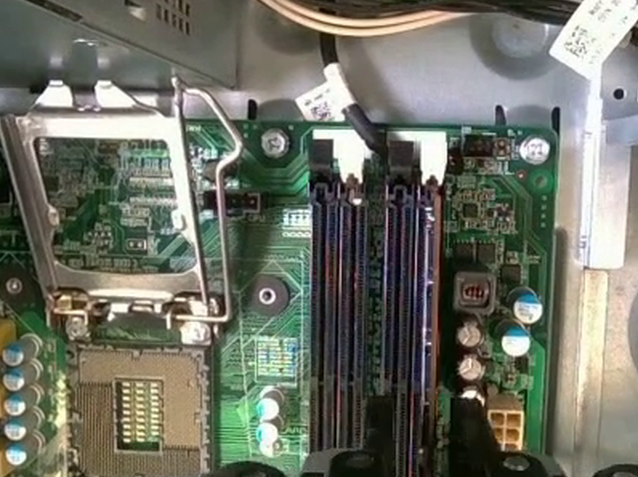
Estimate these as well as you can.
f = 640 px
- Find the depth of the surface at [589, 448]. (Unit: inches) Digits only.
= 7.5
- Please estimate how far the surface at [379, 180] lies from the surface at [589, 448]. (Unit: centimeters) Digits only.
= 10.8
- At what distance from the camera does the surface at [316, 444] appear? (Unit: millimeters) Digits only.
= 181
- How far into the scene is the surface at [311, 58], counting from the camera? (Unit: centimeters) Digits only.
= 18.4
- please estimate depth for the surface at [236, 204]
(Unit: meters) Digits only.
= 0.171
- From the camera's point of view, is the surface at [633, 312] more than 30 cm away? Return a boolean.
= false
